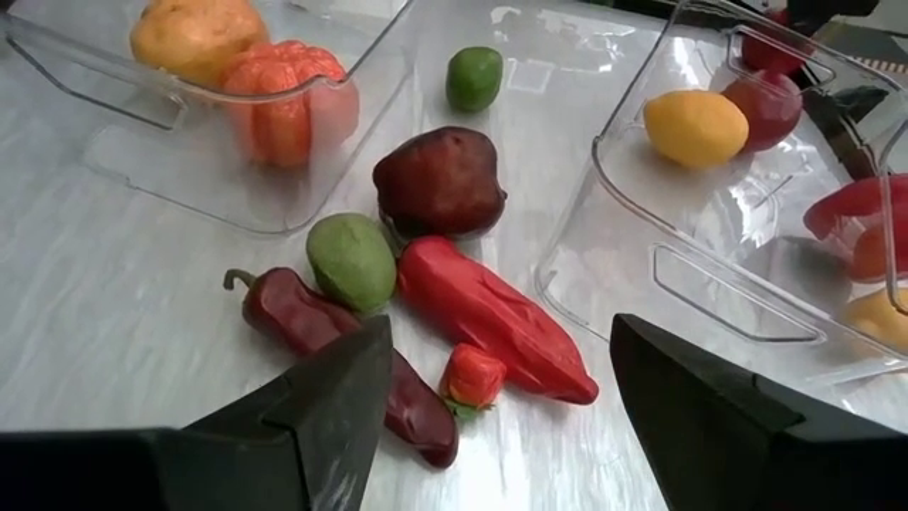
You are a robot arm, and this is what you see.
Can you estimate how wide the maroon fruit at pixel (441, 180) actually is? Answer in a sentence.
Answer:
My estimate is 6.9 cm.
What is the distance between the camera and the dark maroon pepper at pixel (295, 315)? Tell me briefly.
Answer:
21.1 cm from the camera.
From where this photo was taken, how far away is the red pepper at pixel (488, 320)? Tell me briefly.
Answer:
About 23.9 cm.
